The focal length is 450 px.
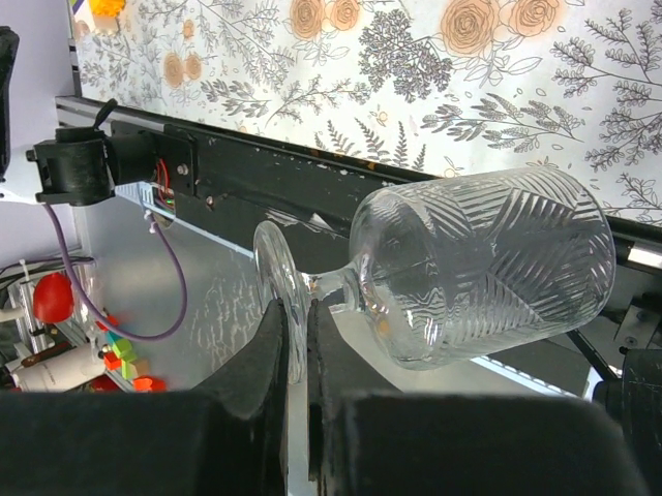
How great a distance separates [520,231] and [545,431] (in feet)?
0.431

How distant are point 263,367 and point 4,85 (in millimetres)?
224

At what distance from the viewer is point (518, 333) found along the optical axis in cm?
15.7

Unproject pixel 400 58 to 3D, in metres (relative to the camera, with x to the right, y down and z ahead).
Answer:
(0.053, -0.146, 0.348)

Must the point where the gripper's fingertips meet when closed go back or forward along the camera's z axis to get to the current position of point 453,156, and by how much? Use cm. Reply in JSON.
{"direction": "forward", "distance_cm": 19.5}

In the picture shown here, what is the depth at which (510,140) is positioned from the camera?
1.037 feet

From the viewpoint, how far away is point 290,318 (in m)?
0.123

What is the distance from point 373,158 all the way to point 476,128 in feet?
0.297

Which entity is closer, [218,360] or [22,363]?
[218,360]

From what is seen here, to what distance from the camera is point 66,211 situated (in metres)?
0.829

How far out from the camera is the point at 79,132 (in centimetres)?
48.7

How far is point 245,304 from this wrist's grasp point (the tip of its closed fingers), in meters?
0.420

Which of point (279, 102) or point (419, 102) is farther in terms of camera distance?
point (279, 102)

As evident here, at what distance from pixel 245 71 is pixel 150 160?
7.75 inches

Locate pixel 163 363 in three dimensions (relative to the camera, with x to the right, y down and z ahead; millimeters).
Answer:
(-290, 200, 754)

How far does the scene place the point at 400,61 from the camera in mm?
349

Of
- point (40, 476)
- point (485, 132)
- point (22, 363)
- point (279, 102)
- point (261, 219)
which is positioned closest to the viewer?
point (40, 476)

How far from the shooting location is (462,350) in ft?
0.494

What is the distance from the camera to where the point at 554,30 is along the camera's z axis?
0.929 ft

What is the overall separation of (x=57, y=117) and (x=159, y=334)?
16.85 inches

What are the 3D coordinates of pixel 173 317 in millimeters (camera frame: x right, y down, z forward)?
(-249, 110, 687)

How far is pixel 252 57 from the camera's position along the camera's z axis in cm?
44.0

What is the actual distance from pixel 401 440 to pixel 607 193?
1.022ft

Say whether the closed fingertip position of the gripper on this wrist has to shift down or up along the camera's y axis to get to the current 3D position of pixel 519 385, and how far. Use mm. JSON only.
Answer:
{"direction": "down", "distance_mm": 88}

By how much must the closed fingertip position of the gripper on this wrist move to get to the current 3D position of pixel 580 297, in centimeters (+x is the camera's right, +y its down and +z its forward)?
(9.8, -0.3, 1.2)

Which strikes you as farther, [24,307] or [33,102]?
[24,307]

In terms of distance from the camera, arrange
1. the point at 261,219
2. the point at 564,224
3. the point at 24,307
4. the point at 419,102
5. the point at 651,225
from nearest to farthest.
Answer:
1. the point at 564,224
2. the point at 651,225
3. the point at 419,102
4. the point at 261,219
5. the point at 24,307
